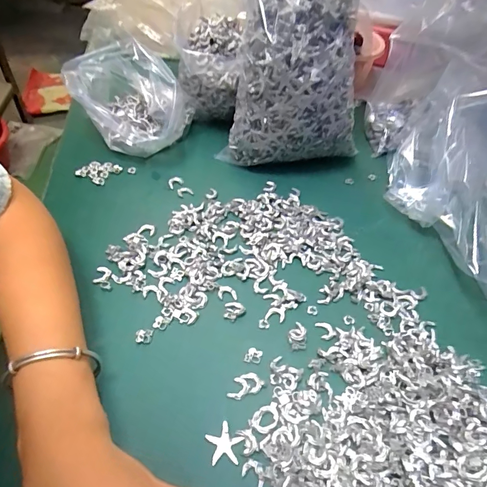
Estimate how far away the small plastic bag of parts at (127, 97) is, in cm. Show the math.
Opposite edges: (95, 49), (167, 147)
Physical span ≈ 16.1 cm
Span in the image = √((167 − 95)² + (147 − 49)²) = 122 px
Focal length ≈ 390 px
Depth = focal length × physical span ÷ span in the image = 390 × 16.1 ÷ 122 = 51.5 cm
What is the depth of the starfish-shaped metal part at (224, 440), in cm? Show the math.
Opposite edges: (225, 420), (213, 466)
Physical span ≈ 3.5 cm
Span in the image = √((225 − 213)² + (466 − 420)²) = 48 px
Depth = focal length × physical span ÷ span in the image = 390 × 3.5 ÷ 48 = 28.4 cm
